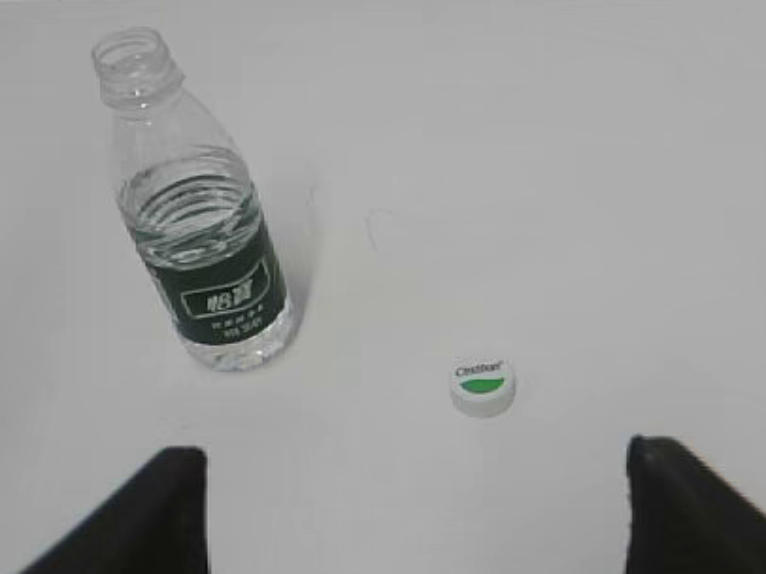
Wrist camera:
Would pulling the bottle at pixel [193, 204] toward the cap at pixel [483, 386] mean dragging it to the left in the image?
no
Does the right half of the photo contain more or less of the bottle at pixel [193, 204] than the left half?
less
